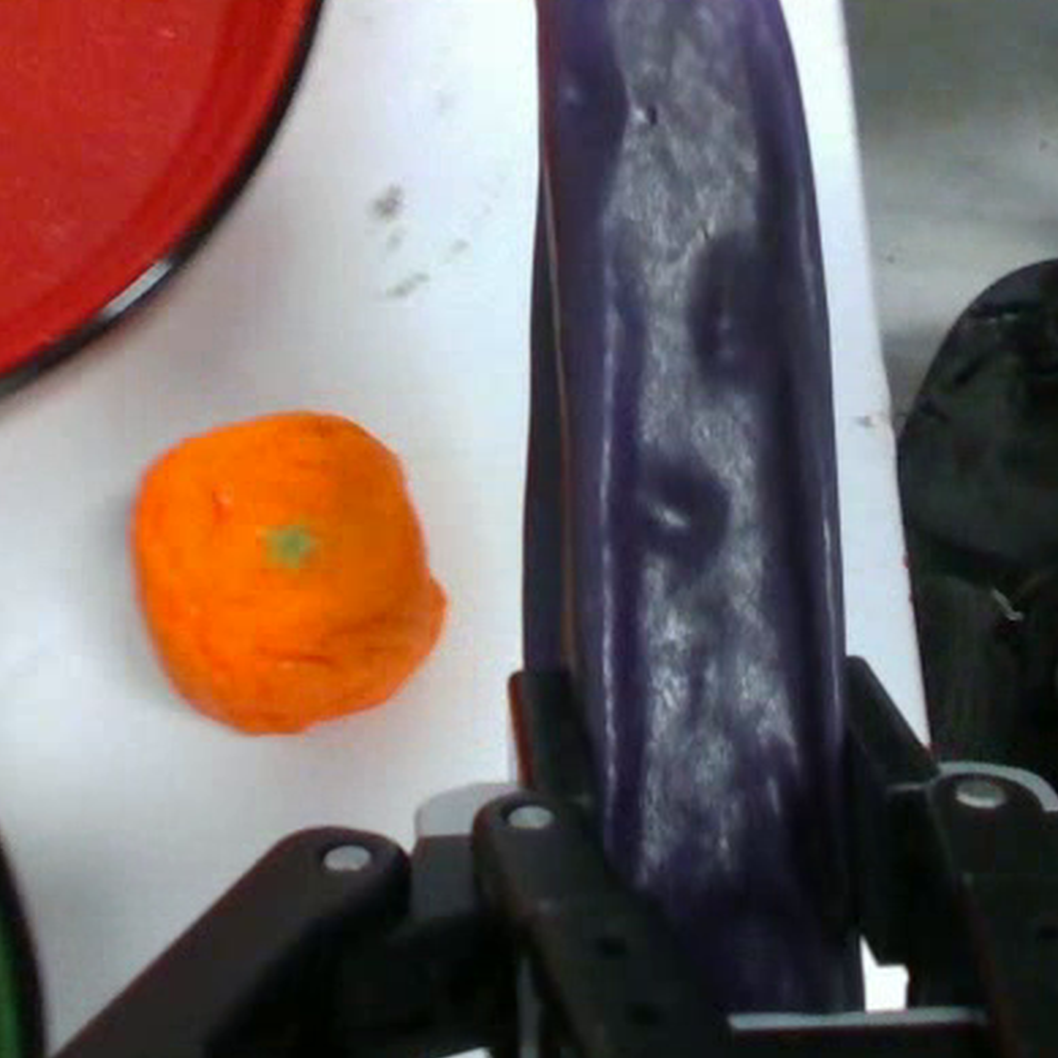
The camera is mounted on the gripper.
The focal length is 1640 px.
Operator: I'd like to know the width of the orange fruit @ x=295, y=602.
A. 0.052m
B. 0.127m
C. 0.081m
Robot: A. 0.052m
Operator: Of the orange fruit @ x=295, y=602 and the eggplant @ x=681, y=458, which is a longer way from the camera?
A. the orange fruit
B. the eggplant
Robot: A. the orange fruit
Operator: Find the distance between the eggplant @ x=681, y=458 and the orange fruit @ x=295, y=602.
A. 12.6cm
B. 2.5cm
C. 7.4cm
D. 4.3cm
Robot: A. 12.6cm
